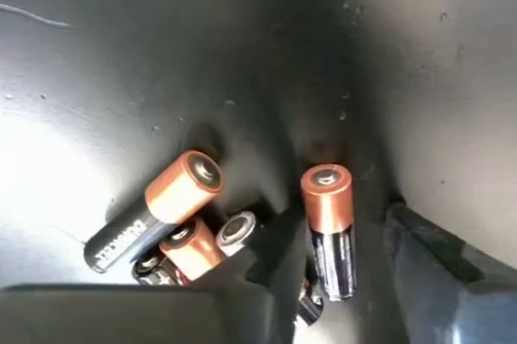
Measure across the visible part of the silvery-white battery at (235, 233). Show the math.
Physical size ≈ 1.4 cm
Edges: (220, 249), (254, 215)
Size in pixels = √((254 − 220)² + (249 − 215)²) = 48 px
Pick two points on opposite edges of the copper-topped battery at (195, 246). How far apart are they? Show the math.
Physical size ≈ 1.3 cm
Edges: (174, 262), (212, 235)
Size in pixels = √((212 − 174)² + (262 − 235)²) = 47 px
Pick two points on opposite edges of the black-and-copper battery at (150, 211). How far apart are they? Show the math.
Physical size ≈ 1.3 cm
Edges: (137, 197), (168, 232)
Size in pixels = √((168 − 137)² + (232 − 197)²) = 47 px
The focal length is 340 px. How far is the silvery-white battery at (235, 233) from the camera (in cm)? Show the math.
Distance = focal length × physical size / size in pixels = 340 × 1.4 / 48 = 9.9 cm
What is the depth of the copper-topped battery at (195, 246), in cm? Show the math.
Distance = focal length × physical size / size in pixels = 340 × 1.3 / 47 = 9.4 cm
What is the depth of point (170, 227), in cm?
9.3
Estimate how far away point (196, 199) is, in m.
0.088
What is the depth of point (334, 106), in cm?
8.4
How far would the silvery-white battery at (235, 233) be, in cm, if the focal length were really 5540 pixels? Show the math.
Distance = focal length × physical size / size in pixels = 5540 × 1.4 / 48 = 161.6 cm
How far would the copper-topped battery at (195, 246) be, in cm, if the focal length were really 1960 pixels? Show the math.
Distance = focal length × physical size / size in pixels = 1960 × 1.3 / 47 = 54.2 cm
